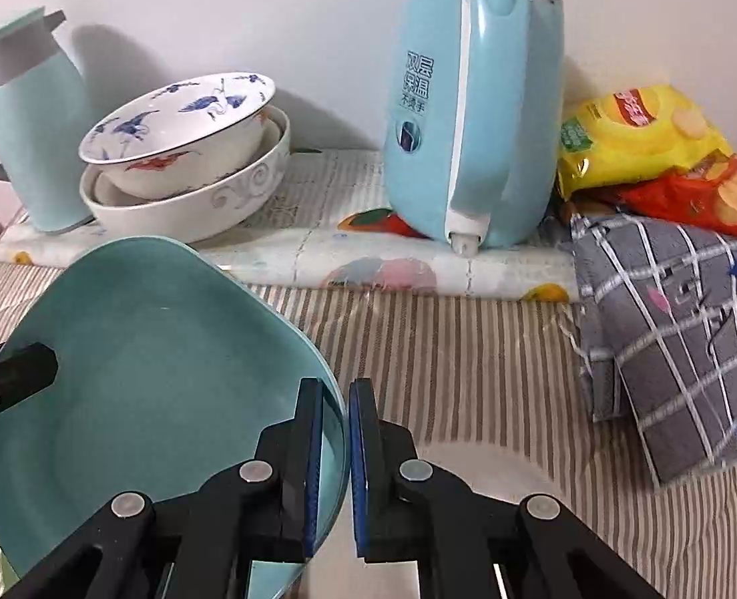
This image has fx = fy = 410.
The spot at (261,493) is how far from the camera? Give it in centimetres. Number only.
7.0

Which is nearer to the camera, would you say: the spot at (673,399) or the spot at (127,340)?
spot at (127,340)

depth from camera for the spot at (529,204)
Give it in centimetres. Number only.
29.1

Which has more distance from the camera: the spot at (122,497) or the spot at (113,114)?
spot at (113,114)

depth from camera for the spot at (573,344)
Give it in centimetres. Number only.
26.9

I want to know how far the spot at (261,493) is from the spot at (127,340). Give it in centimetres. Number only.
11.3

